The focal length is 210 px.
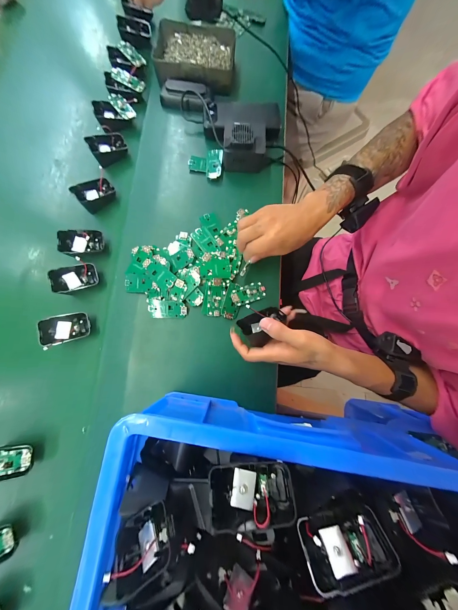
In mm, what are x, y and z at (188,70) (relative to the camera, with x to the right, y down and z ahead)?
(-81, -475, 424)

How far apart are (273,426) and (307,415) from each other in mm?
519

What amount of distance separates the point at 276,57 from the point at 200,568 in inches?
33.06

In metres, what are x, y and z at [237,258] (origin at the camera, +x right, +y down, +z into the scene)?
(0.017, -0.085, 0.385)

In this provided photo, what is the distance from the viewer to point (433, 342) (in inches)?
10.92

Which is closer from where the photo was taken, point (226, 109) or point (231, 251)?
point (231, 251)

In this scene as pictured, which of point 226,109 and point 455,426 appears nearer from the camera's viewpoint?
point 455,426

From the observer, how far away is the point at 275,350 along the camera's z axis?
287 mm

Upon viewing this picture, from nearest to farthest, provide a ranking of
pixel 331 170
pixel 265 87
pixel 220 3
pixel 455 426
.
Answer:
1. pixel 455 426
2. pixel 220 3
3. pixel 265 87
4. pixel 331 170

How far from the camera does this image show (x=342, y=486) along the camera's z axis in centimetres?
20.2

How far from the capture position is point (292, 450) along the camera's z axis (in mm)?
200

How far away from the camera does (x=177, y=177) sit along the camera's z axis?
0.419 m

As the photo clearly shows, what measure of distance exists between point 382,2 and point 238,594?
3.137 ft

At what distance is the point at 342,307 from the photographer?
425 millimetres

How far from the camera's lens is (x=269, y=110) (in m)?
0.436

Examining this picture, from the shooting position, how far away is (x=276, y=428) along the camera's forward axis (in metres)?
0.229

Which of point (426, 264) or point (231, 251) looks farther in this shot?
point (231, 251)

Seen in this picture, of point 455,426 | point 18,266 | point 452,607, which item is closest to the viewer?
point 452,607

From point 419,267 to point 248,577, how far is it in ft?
1.242

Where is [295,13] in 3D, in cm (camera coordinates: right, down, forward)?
(15.6, -68.6, 49.2)

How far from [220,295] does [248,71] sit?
0.544 meters

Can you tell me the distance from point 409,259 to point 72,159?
63.0 cm

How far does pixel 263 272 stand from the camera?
1.288 ft
